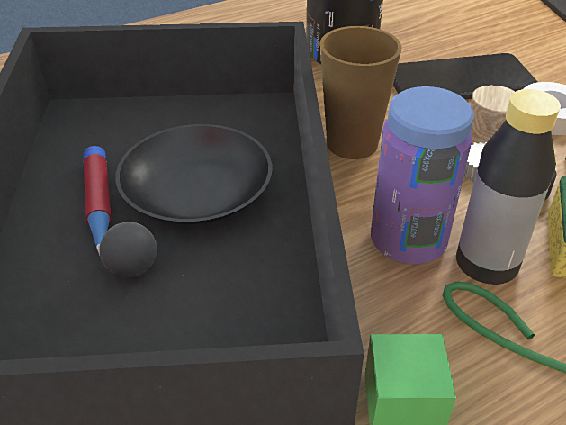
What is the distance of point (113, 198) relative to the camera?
545 mm

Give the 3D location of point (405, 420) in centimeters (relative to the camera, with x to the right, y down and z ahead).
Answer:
(7.0, 12.0, 37.7)

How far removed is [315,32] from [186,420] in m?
0.445

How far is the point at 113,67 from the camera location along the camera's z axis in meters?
0.635

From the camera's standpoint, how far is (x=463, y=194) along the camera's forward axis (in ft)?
1.811

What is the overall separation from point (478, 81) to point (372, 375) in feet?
1.301

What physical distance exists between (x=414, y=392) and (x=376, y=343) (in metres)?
0.037

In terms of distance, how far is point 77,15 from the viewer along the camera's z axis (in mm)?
2358

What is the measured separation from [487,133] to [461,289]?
0.611 ft

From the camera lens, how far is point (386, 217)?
0.470 m

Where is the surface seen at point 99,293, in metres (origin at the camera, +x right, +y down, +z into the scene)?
(-0.130, 0.057, 0.470)

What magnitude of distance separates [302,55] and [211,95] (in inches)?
4.88

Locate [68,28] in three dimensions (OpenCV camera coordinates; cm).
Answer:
(-19.7, -17.0, 61.2)

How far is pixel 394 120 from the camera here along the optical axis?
1.387 feet

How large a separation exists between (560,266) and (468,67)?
0.290m

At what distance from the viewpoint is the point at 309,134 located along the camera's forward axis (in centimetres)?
51.2

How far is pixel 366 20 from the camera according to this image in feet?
2.187

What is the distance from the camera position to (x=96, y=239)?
1.614ft
